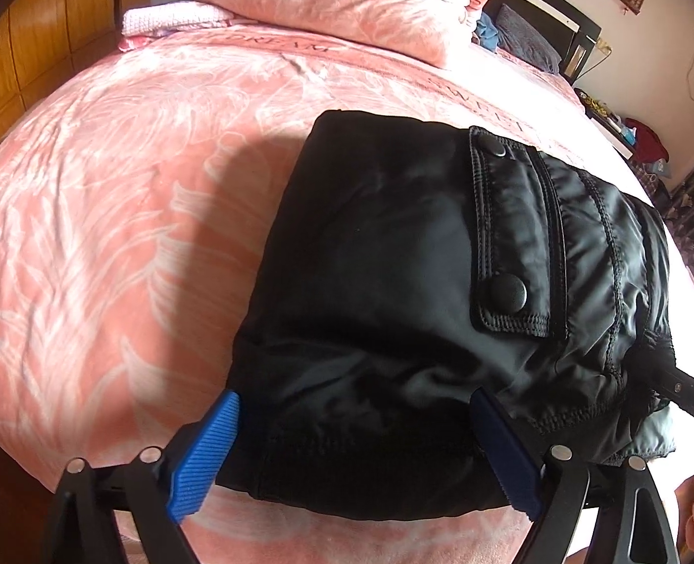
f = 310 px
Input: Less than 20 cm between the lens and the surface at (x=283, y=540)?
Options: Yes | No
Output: Yes
